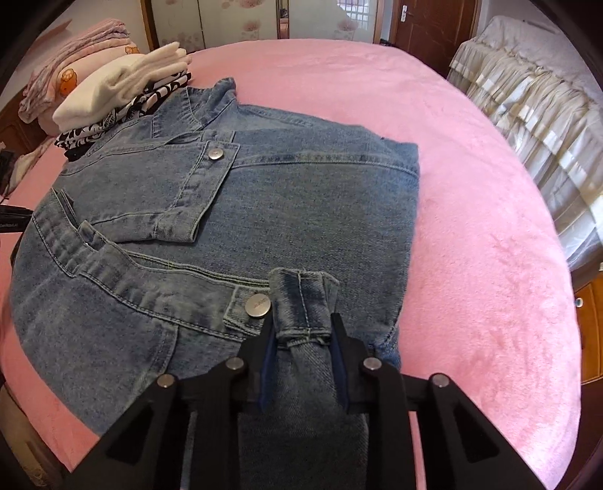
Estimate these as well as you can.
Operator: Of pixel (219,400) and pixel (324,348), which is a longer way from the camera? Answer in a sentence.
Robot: The farther one is pixel (324,348).
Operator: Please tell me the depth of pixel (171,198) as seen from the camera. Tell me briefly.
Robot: Around 190 millimetres.
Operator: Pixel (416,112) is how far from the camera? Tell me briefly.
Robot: Around 280 millimetres.
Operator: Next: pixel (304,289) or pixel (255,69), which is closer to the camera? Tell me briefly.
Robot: Pixel (304,289).
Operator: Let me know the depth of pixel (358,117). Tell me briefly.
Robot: 263 millimetres, roughly.
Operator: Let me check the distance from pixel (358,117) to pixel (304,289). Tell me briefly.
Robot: approx 262 millimetres
